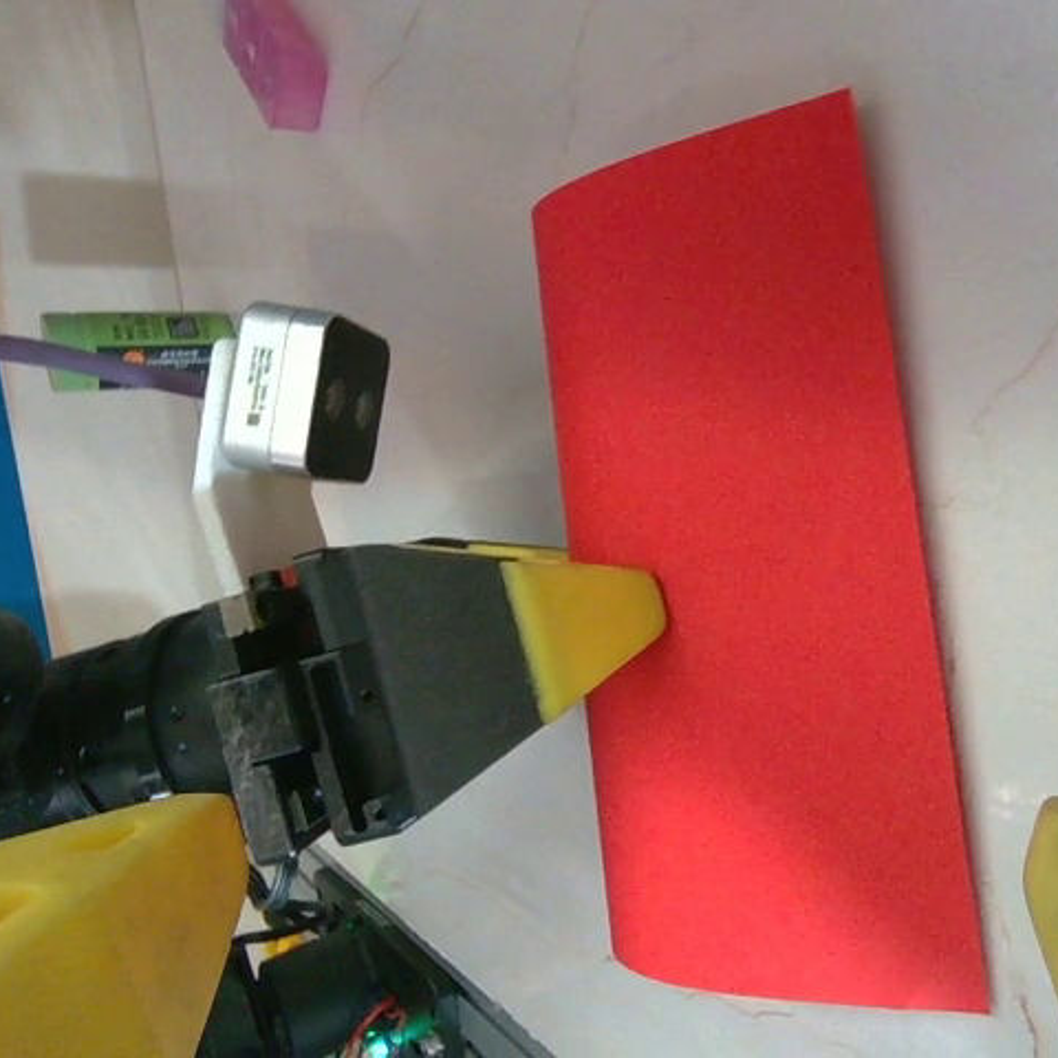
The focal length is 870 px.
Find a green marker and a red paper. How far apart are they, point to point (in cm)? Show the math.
Green marker: at (166, 340), depth ≈ 55.9 cm
Red paper: at (783, 825), depth ≈ 19.8 cm
Gap in the image plane ≈ 38.4 cm
Depth gap = 55.9 - 19.8 = 36.1 cm
Total distance = √(gap in the image plane² + depth gap²) = √(38.4² + 36.1²) = 52.7 cm
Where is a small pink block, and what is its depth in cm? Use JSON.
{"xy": [272, 49], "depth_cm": 39.5}
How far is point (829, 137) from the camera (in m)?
0.177
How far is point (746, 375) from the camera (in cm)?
19.1
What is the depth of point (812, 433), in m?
0.186
